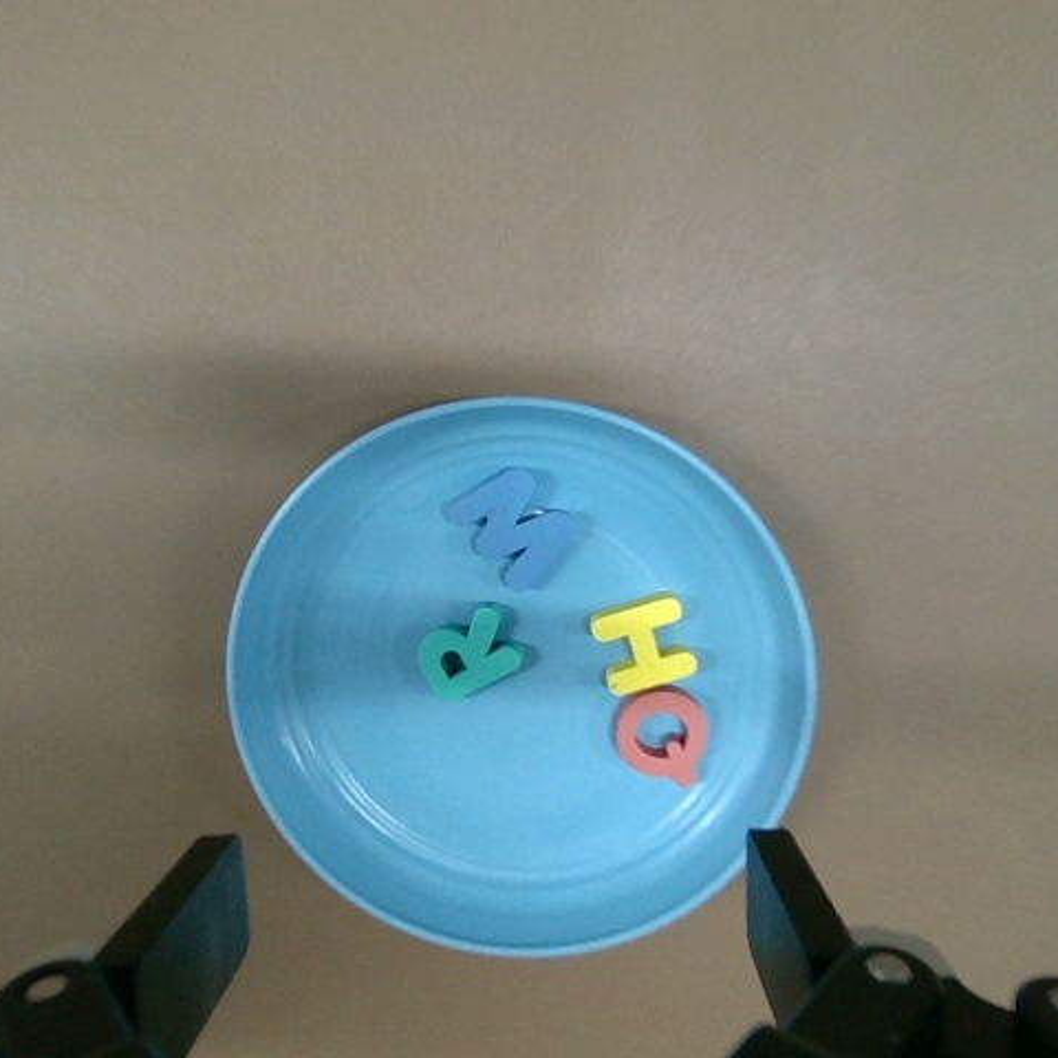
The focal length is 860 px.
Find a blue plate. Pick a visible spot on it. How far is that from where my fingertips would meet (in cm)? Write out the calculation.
Where the fingertips would meet: pixel (498, 843), depth ~ 16.4 cm
Blue plate: pixel (488, 821), depth ~ 31.4 cm
Forward = object depth - fingertip depth = 31.4 - 16.4 = 15.0 cm
Right of the fingertips ~ -1.4 cm
Down from the fingertips ~ 4.7 cm
Straight-line distance = sqrt(forward**2 + right**2 + down**2) = sqrt(15.0**2 + (-1.4)**2 + 4.7**2) = 15.8 cm
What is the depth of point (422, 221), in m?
0.28
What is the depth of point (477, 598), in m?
0.30
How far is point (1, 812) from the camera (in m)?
0.33
